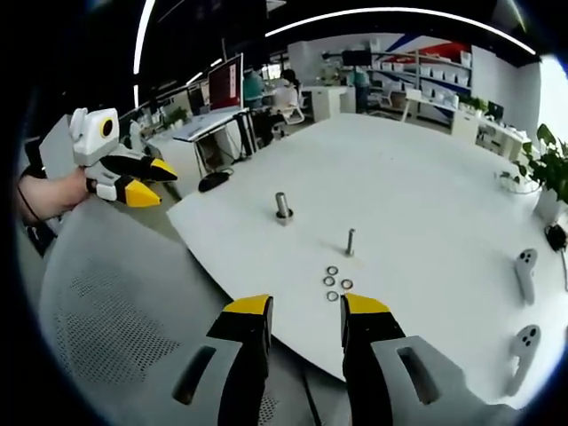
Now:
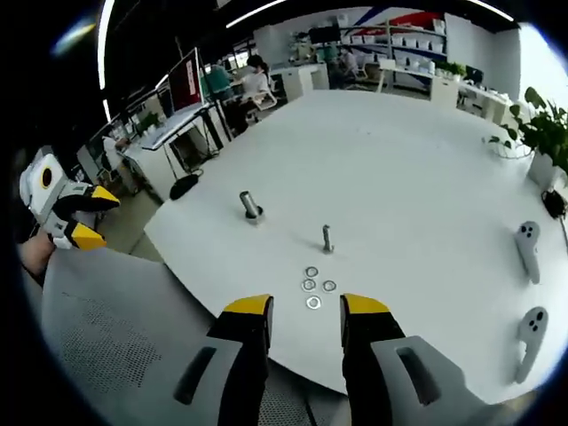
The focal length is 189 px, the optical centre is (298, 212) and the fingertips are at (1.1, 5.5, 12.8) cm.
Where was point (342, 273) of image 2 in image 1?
[360, 275]
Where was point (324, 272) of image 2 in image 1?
[343, 272]
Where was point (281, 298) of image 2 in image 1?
[301, 291]
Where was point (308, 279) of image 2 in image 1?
[329, 276]
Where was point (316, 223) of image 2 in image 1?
[340, 230]
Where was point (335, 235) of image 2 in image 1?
[356, 240]
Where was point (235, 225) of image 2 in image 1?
[263, 223]
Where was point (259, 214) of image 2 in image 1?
[289, 216]
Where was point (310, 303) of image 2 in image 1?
[329, 297]
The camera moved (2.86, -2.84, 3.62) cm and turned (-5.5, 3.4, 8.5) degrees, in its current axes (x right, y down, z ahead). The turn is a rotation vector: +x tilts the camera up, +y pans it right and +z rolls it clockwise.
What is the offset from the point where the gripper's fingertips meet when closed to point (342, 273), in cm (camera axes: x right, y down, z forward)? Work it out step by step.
Same point in image 1: (360, 275)
Lens distortion: small
Without the rotation = (360, 275) rotated by (5.5, -3.4, -8.5) degrees = (353, 246)
Shift in y = 246 - 273 = -27 px
Pixels from centre = 246 - 212 = 34 px
Depth = (focal length · move down - pixels from centre · move ahead) / shift = (189 · (-2.84) - 34 · 3.62) / (-27) = (-536.76 - 123.08) / (-27) = -659.84 / (-27) = 24.4 cm
Right of the camera ≈ 5.9 cm
Down from the camera ≈ 8.4 cm
Offset = (right, down, depth) - fingertips = (5.9, 8.4, 24.4) - (1.1, 5.5, 12.8) = (4.8, 2.9, 11.6) cm
Is that point where the fingertips would close? no
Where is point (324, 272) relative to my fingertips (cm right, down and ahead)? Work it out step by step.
Same point in image 1: (343, 272)
Lens distortion: small
Without the rotation = (343, 272) rotated by (5.5, -3.4, -8.5) degrees = (337, 246)
Shift in y = 246 - 272 = -26 px
Pixels from centre = 246 - 212 = 34 px
Depth = (focal length · move down - pixels from centre · move ahead) / shift = (189 · (-2.84) - 34 · 3.62) / (-26) = (-536.76 - 123.08) / (-26) = -659.84 / (-26) = 25.4 cm
Right of the camera ≈ 3.6 cm
Down from the camera ≈ 8.5 cm
Offset = (right, down, depth) - fingertips = (3.6, 8.5, 25.4) - (1.1, 5.5, 12.8) = (2.5, 3.0, 12.6) cm
Is that point where the fingertips would close? no
